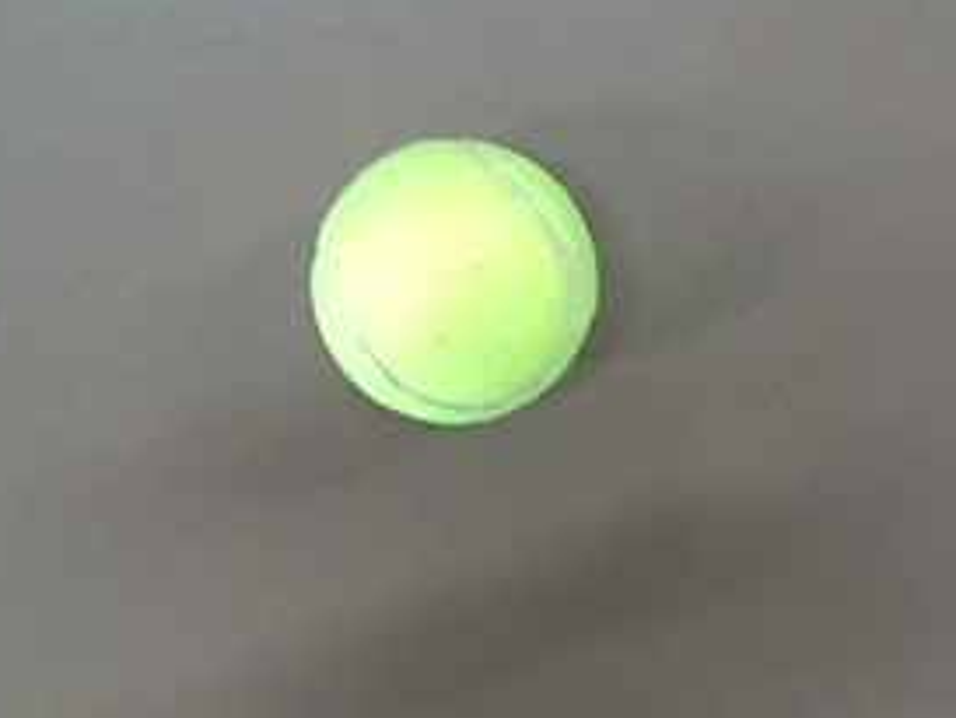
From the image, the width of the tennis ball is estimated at 0.065 m.
